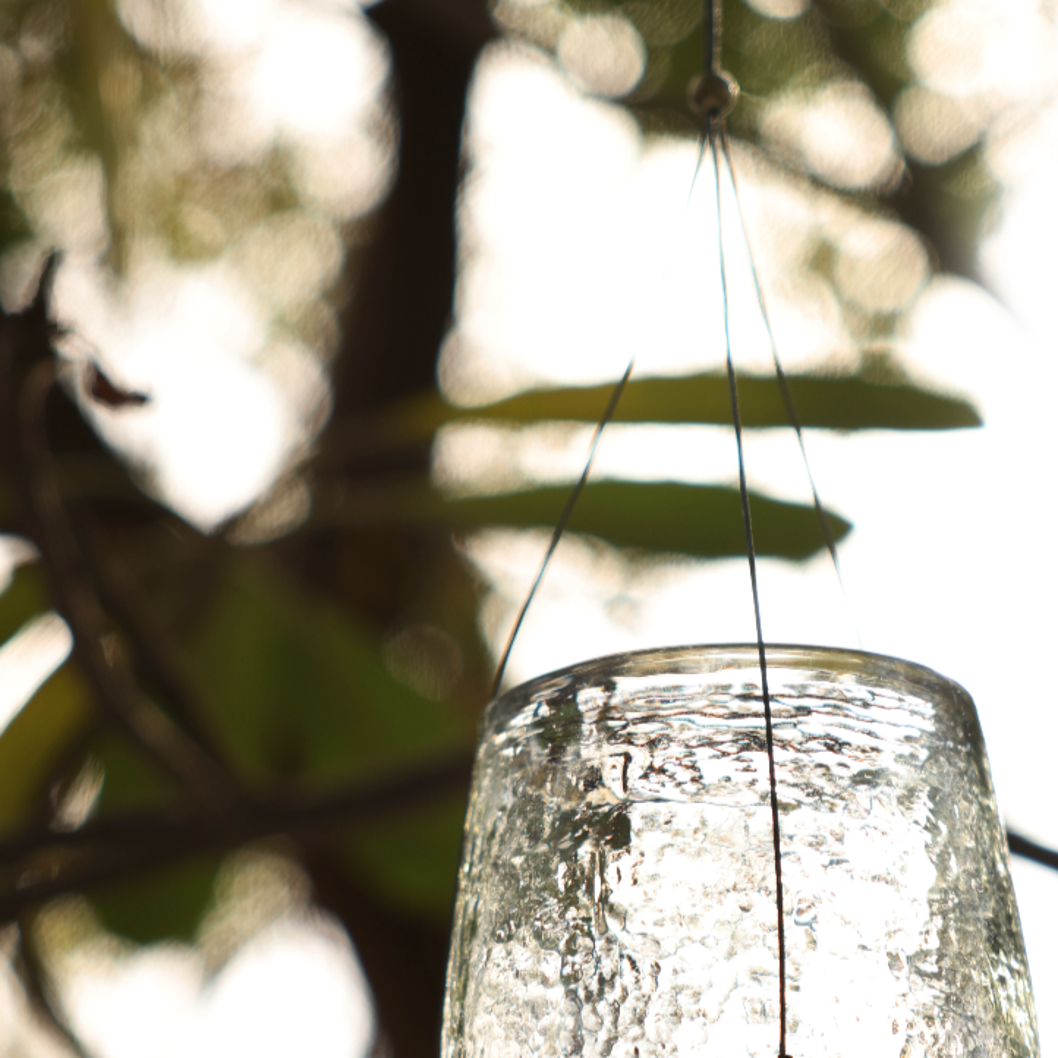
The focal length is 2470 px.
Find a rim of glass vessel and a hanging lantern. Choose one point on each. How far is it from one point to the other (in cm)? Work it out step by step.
Rim of glass vessel: at (736, 661), depth ≈ 42.2 cm
Hanging lantern: at (701, 997), depth ≈ 40.7 cm
Gap across the image ≈ 5.6 cm
Depth gap = 42.2 - 40.7 = 1.5 cm
Distance = sqrt(gap across the image^2 + depth gap^2) = sqrt(5.6^2 + 1.5^2) = 5.8 cm
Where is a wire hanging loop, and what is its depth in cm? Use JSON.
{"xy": [762, 651], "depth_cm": 41.8}
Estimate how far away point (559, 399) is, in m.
0.625
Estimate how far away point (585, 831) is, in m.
0.420
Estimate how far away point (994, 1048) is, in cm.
42.9
